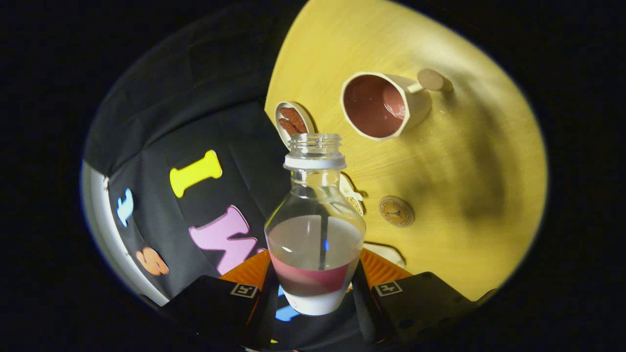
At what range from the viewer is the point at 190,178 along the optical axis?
599mm

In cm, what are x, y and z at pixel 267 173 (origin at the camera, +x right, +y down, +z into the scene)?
(-22.6, -4.6, 71.0)

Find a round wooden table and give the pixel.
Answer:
(464, 171)

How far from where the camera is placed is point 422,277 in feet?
0.205

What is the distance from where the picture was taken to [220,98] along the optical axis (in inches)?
25.20

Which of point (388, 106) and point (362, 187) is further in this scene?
point (362, 187)

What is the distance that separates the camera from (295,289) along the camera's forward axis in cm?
8.7

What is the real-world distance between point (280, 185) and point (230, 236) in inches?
13.97

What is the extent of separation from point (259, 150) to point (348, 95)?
2.153 feet

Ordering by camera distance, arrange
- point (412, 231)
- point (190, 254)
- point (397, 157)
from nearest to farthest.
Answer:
1. point (397, 157)
2. point (412, 231)
3. point (190, 254)

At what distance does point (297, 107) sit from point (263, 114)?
0.519 meters

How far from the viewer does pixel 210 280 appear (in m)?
0.061

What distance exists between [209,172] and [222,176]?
0.264 feet

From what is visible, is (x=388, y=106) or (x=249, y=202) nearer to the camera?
(x=388, y=106)

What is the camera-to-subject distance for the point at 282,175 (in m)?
0.727

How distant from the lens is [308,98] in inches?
14.49

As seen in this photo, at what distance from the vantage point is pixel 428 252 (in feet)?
1.001

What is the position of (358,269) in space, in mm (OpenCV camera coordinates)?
(30, 71, 96)
